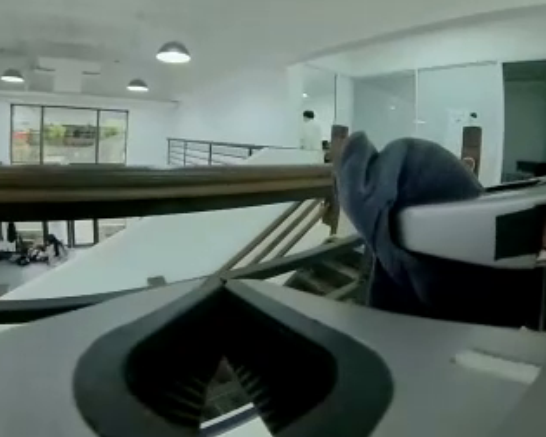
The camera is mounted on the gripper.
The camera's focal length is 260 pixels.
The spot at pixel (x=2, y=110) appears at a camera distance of 414.4 cm.
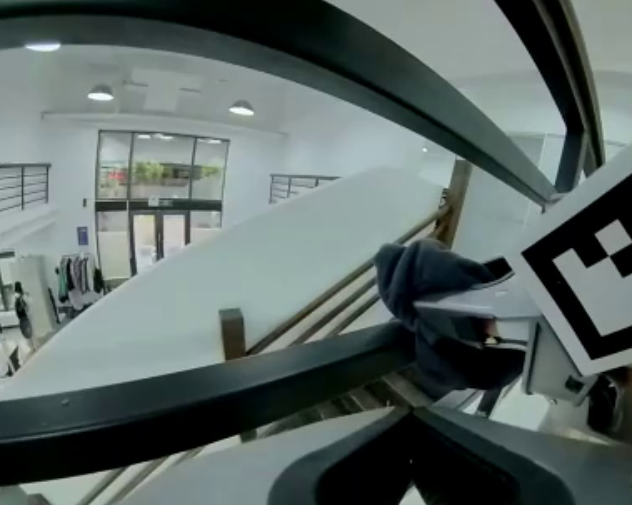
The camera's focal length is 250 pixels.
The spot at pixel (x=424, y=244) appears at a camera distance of 17.7 cm.
